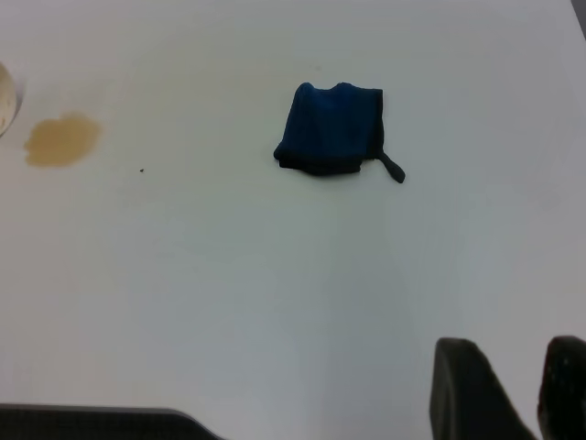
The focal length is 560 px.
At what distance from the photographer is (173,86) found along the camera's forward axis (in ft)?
2.143

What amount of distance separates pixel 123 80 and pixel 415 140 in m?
0.345

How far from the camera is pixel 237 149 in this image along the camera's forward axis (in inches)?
23.74

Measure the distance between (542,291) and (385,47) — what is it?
348 millimetres

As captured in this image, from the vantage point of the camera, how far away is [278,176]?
584mm

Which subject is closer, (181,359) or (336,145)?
(181,359)

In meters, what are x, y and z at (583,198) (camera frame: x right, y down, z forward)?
(0.298, -0.027, 0.567)

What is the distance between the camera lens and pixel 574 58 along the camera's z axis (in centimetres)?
67.7

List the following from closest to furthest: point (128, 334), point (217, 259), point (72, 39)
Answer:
point (128, 334), point (217, 259), point (72, 39)

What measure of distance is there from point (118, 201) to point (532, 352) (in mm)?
413

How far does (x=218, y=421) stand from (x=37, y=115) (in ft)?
1.315

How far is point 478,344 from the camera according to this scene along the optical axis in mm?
486

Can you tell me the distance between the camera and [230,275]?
1.711ft

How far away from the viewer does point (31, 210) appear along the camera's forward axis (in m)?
0.562

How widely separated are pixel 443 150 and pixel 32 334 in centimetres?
44.2

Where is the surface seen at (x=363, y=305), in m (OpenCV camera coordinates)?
(0.068, 0.073, 0.505)

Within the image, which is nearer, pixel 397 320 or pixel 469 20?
pixel 397 320

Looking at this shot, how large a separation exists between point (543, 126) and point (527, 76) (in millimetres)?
77

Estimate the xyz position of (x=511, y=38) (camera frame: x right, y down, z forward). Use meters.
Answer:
(0.276, -0.231, 0.696)

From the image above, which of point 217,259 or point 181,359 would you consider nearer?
point 181,359

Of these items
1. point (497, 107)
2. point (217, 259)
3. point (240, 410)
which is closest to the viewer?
point (240, 410)

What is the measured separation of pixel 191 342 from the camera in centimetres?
48.7

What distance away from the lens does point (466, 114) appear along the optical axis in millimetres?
629
